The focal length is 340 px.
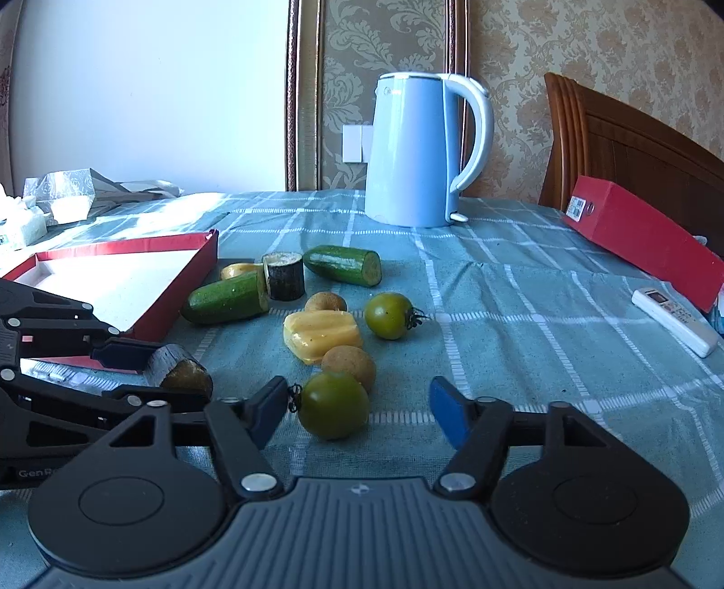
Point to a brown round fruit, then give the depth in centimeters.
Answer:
(350, 363), 18.4 centimeters

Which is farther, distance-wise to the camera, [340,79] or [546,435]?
[340,79]

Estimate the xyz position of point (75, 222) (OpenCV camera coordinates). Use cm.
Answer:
(-66.2, -18.5, 56.6)

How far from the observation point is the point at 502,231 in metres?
0.485

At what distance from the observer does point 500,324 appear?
260 millimetres

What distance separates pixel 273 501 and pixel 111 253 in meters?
0.419

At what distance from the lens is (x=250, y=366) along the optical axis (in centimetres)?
21.0

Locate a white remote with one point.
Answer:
(677, 321)

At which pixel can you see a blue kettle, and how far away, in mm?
(419, 150), 441 mm

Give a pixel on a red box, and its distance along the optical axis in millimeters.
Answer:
(643,236), 360 millimeters

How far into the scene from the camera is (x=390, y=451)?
0.158 m

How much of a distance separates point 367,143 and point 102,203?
637mm

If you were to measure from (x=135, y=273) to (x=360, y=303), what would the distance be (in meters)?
0.257

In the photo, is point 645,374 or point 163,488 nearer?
point 163,488

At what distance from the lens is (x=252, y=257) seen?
376mm

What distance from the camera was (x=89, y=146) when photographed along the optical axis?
2.466 feet

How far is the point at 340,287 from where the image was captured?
0.313 metres

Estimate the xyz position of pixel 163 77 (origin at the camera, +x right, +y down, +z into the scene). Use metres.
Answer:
(-0.545, -0.622, 0.667)

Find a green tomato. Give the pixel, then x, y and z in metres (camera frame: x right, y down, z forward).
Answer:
(333, 404), at (-0.012, 0.049, 0.155)

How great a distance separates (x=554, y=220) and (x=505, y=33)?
0.524 m

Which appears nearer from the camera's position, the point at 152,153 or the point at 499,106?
the point at 499,106

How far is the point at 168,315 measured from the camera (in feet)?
0.769

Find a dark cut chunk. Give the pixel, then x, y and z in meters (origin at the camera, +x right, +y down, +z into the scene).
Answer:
(284, 275), at (-0.063, -0.022, 0.278)
